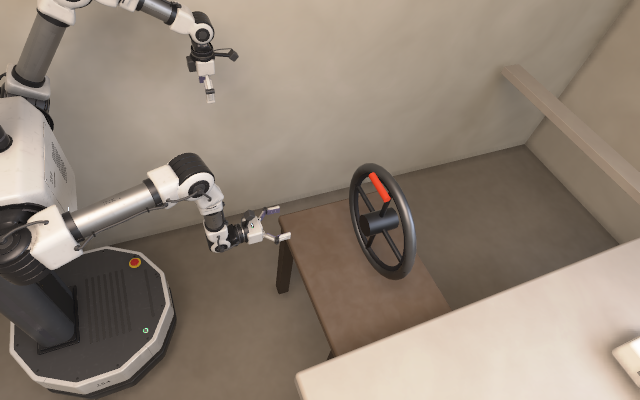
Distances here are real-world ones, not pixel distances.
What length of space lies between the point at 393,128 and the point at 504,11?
2.386ft

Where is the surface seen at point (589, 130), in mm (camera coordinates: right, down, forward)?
(1201, -310, 1782)

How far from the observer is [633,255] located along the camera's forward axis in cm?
141.0

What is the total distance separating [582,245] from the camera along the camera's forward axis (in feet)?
7.827

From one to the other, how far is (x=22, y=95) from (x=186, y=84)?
1.749 ft

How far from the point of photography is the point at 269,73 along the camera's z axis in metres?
1.569

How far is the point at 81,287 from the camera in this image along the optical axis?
1590mm

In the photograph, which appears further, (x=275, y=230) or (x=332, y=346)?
(x=275, y=230)

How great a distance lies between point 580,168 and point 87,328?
2825mm

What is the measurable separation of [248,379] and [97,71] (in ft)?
4.312

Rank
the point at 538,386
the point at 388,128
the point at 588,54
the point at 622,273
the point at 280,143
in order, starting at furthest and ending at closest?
the point at 588,54, the point at 388,128, the point at 280,143, the point at 622,273, the point at 538,386

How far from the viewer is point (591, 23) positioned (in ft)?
6.934

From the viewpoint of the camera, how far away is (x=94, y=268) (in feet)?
5.397

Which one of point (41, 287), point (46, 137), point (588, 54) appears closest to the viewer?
point (46, 137)

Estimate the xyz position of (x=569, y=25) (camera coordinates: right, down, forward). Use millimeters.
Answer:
(1283, -897, 2056)

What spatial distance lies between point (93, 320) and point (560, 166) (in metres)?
2.812

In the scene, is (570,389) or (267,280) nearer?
(570,389)

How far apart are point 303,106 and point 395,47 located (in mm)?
468

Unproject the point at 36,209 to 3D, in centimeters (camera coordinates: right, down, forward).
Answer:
(-60.7, 2.0, 85.6)

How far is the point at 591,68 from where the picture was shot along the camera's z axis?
7.693ft

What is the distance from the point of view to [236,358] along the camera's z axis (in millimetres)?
1743

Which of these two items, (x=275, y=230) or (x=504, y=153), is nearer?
(x=275, y=230)

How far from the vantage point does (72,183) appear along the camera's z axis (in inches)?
44.35
